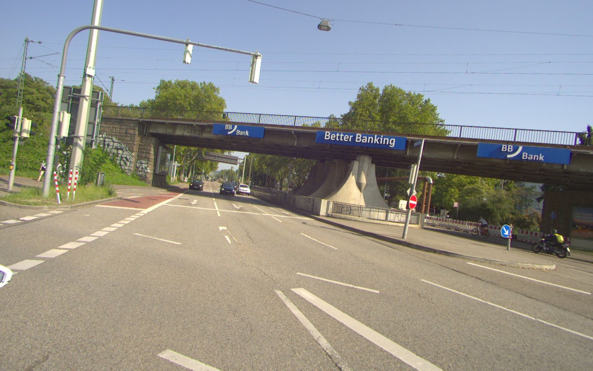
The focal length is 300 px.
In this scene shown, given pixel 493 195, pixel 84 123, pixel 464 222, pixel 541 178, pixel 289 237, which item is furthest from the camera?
pixel 493 195

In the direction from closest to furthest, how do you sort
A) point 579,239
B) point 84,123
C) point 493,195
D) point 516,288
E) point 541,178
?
point 516,288 < point 84,123 < point 579,239 < point 541,178 < point 493,195

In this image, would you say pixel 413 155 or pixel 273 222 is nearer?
pixel 273 222

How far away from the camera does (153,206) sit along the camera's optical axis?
14.3 metres

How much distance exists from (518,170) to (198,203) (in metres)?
22.7

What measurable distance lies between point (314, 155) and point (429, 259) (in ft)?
79.4

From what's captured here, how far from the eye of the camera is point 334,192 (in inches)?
915

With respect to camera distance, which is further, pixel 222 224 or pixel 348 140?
pixel 348 140

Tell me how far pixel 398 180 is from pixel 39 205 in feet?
145

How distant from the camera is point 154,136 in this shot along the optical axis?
108 ft

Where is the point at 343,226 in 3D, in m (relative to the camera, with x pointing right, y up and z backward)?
(2.42, -1.67, -16.23)

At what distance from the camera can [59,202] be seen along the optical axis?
34.6 ft

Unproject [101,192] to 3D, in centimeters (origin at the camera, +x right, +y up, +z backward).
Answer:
(-916, 5, -1420)

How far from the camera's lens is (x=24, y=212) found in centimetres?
835

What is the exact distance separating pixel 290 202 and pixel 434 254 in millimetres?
17570

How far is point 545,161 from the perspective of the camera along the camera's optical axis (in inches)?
749

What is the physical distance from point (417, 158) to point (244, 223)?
18639 millimetres

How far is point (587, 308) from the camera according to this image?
614cm

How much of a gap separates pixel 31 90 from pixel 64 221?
76957 millimetres

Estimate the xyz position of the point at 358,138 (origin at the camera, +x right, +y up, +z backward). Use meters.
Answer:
(4.54, 3.97, -22.68)

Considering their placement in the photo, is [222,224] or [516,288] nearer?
[516,288]

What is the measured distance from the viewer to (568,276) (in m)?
10.1

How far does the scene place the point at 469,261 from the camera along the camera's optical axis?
33.7ft
